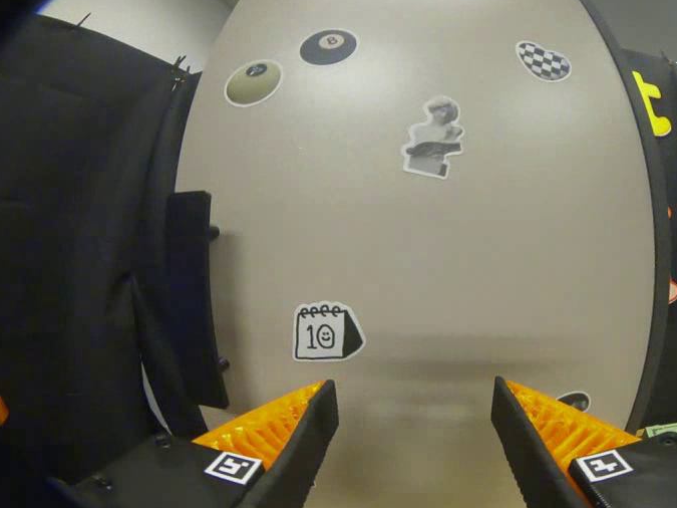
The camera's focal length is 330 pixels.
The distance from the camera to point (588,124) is 17 cm.
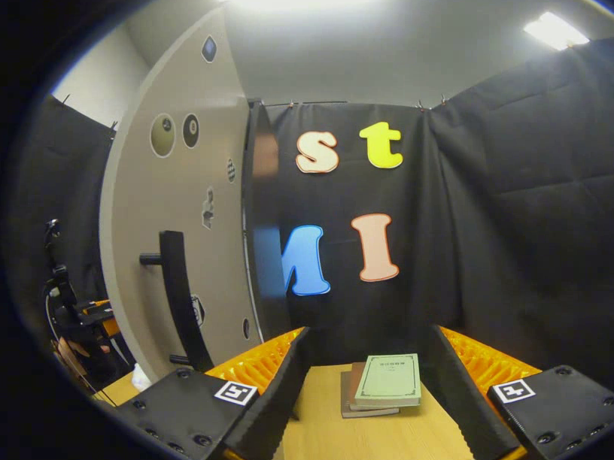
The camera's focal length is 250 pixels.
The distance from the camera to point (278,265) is 68 cm.
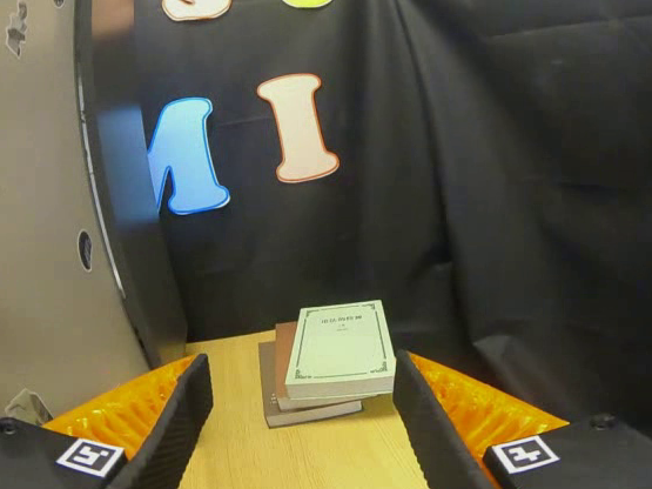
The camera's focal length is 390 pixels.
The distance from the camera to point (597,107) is 50 cm.
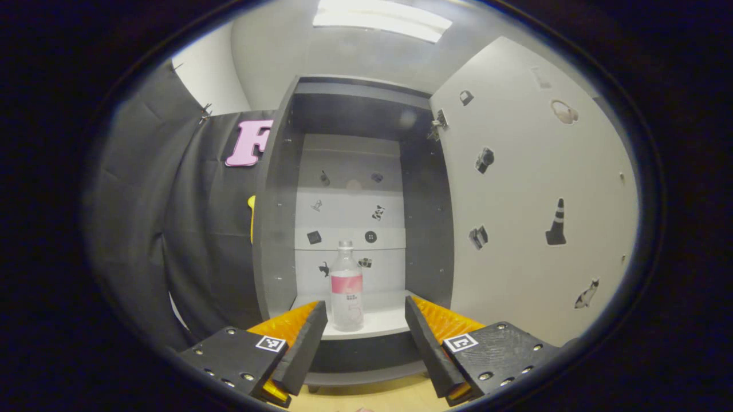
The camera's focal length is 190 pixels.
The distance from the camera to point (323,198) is 60 cm.
